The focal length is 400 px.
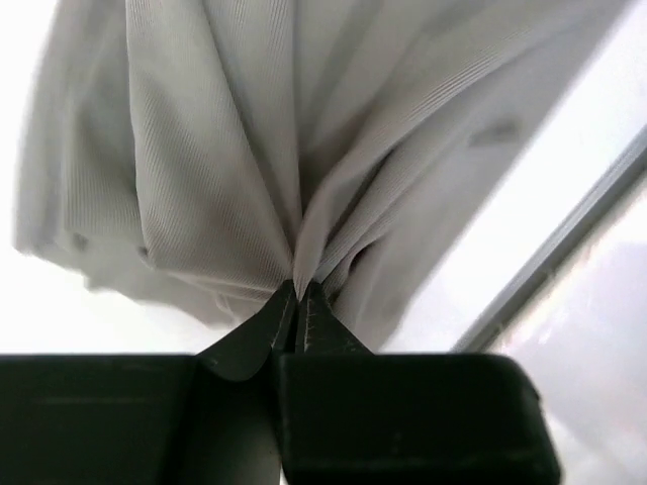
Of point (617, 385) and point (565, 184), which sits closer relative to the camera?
point (565, 184)

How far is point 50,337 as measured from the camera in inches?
7.99

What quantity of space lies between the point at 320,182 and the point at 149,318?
11.7 centimetres

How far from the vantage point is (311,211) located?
0.586 ft

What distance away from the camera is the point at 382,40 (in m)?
0.17

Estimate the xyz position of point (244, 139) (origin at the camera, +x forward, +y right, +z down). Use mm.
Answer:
(167, -30, -45)

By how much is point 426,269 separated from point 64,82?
0.658 ft

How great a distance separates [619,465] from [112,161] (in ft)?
1.87

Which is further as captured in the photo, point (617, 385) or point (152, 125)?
point (617, 385)

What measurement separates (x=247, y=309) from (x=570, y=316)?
0.791 feet

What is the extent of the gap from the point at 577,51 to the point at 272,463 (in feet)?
0.73

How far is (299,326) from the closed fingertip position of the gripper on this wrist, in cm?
5.0

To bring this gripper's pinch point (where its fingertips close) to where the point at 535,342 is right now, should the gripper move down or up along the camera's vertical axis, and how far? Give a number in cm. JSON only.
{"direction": "down", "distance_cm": 5.6}

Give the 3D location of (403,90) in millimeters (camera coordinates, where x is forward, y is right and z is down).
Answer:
(174, 39, -69)

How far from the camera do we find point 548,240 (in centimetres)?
25.5

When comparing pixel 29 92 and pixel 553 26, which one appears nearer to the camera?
pixel 29 92

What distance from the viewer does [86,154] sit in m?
0.16

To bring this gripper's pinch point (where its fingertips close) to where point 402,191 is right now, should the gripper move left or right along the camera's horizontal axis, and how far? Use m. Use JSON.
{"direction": "right", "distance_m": 0.047}

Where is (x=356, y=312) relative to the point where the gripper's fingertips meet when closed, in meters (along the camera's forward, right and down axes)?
(0.071, 0.028, 0.020)

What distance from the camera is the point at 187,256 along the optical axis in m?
0.18

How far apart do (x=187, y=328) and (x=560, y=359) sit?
0.29 m

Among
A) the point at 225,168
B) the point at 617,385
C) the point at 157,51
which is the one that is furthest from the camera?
the point at 617,385

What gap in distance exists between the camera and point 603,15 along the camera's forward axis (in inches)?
7.22

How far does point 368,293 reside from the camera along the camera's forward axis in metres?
0.22

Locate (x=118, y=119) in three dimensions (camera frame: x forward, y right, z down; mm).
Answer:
(160, -80, -52)

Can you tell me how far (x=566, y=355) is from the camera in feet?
1.05

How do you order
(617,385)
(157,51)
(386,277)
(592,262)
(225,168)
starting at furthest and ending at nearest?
1. (617,385)
2. (592,262)
3. (386,277)
4. (225,168)
5. (157,51)
